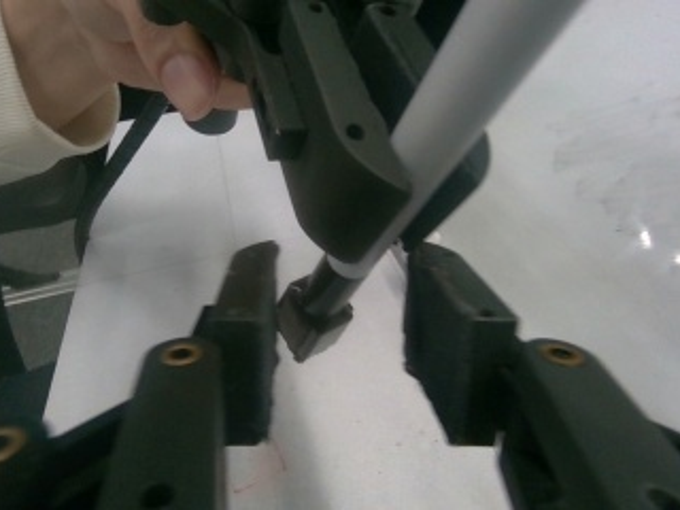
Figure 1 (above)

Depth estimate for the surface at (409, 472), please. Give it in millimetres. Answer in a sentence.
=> In this image, the depth of the surface at (409, 472) is roughly 192 mm.
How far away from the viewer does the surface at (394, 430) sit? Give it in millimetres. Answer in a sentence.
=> The z-distance from the camera to the surface at (394, 430) is 206 mm.
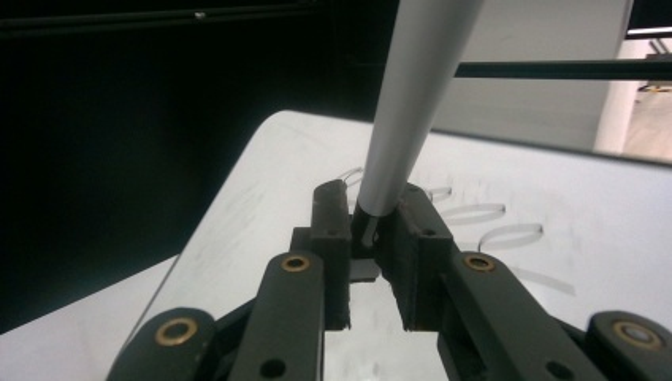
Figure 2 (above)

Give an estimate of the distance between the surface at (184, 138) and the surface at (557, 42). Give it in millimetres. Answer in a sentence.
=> From the surface at (184, 138) to the surface at (557, 42) it is 1332 mm.
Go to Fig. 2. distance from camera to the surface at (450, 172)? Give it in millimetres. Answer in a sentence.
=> Relative to the camera, the surface at (450, 172) sits at a depth of 198 mm.
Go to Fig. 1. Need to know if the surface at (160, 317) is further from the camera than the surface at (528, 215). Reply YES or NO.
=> YES
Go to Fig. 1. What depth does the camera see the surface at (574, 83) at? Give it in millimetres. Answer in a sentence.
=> Relative to the camera, the surface at (574, 83) sits at a depth of 233 mm.
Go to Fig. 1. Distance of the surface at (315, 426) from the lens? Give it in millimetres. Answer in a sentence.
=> As far as I can tell, the surface at (315, 426) is 209 mm from the camera.
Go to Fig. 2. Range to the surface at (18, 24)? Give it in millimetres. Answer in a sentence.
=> In camera coordinates, the surface at (18, 24) has a depth of 763 mm.
